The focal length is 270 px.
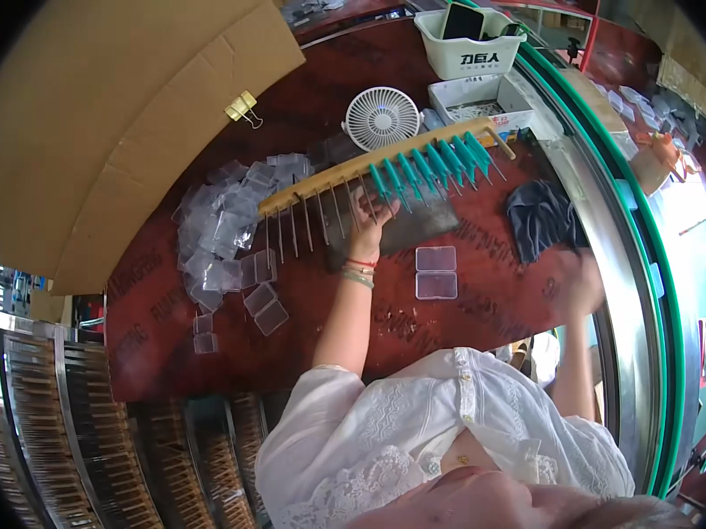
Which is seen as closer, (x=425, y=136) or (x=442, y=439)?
(x=442, y=439)

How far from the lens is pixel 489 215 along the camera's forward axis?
526 millimetres

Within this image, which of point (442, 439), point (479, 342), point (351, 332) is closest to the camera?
point (442, 439)

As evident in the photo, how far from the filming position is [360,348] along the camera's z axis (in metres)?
0.442

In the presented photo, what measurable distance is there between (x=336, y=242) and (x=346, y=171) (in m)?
0.175

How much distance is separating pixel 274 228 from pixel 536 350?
124.3cm

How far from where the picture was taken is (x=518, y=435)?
0.189 meters

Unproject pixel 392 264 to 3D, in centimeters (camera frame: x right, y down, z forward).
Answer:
(8.2, 0.0, 56.1)

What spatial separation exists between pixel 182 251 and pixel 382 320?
53.7 centimetres

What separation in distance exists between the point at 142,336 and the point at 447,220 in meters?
0.769

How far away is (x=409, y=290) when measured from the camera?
1.761ft

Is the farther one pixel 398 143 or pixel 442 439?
pixel 398 143

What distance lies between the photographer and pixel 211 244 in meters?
0.643

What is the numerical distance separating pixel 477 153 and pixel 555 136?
309 millimetres

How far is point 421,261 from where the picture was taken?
21.11 inches

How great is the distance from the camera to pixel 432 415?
24.2cm

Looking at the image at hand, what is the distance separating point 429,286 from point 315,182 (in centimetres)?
30.1

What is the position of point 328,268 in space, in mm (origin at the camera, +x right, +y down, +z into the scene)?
(-55, 9, 605)

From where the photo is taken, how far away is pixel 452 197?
56.3 cm

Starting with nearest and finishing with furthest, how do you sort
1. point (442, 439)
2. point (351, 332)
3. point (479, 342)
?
point (442, 439) < point (351, 332) < point (479, 342)

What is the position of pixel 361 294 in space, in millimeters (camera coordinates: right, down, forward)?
(14, 50, 445)

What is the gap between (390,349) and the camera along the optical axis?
1.726ft
